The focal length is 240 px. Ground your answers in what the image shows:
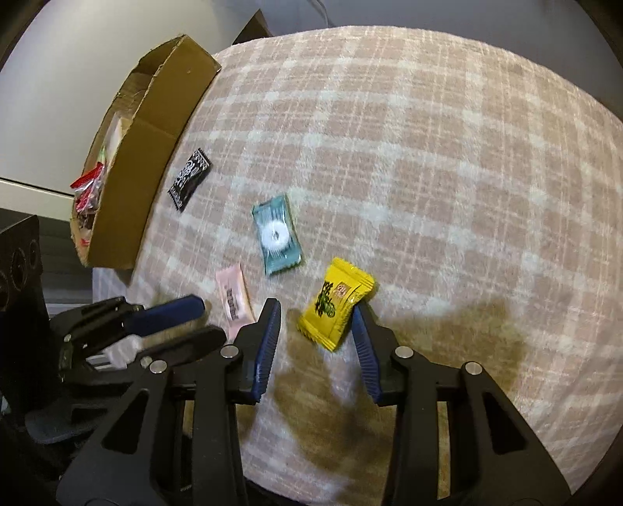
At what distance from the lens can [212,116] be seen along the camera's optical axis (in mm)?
184

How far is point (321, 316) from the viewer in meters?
0.123

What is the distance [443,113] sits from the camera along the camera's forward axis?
0.372ft

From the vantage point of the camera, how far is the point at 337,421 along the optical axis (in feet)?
0.382

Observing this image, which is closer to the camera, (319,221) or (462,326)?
(462,326)

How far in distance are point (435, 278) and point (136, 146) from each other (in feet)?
0.822

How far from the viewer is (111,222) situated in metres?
0.165

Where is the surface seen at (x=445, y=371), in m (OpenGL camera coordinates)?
(0.044, -0.042, -0.063)

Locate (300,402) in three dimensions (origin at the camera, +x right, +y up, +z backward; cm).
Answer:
(-0.8, -9.7, -12.6)

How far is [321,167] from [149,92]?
0.174 metres

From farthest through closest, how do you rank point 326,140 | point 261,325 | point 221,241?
point 221,241 → point 326,140 → point 261,325

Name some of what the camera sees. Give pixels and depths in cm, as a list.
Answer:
- yellow snack (337, 303): 11.8 cm

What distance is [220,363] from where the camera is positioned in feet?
0.225

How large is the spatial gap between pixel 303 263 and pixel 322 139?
78mm

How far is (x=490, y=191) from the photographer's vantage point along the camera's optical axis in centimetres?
10.1

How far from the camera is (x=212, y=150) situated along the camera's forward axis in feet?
0.580

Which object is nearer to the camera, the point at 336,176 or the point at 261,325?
the point at 261,325

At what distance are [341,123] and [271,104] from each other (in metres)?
0.063
